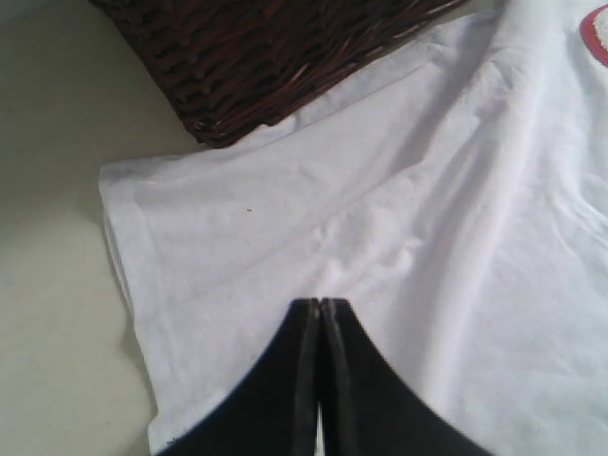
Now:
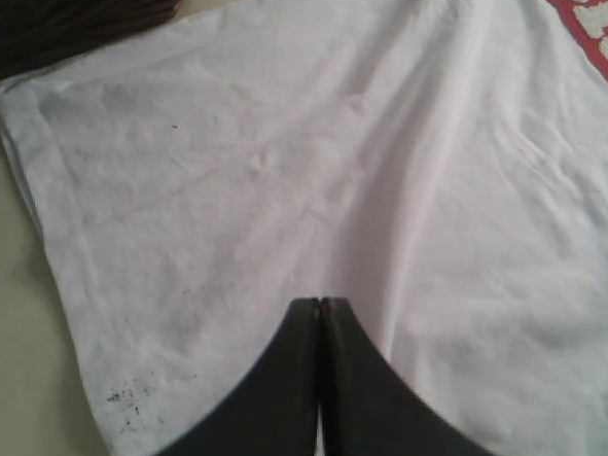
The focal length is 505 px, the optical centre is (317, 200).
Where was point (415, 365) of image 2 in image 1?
out of view
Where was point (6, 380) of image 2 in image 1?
out of view
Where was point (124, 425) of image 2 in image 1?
out of view
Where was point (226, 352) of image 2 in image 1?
out of view
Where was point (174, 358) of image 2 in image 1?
out of view
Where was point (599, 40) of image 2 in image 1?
out of view
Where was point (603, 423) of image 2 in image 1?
out of view
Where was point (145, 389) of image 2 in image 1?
out of view
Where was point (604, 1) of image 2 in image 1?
out of view
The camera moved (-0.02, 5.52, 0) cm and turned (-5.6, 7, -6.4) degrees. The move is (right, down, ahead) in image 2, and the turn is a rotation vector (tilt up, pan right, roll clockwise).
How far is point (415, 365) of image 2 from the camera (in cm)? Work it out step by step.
Same point in image 1: out of view, so can't triangulate
Depth ≈ 27.1 cm
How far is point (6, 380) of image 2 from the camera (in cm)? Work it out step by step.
Same point in image 1: out of view, so can't triangulate
Depth ≈ 26.3 cm
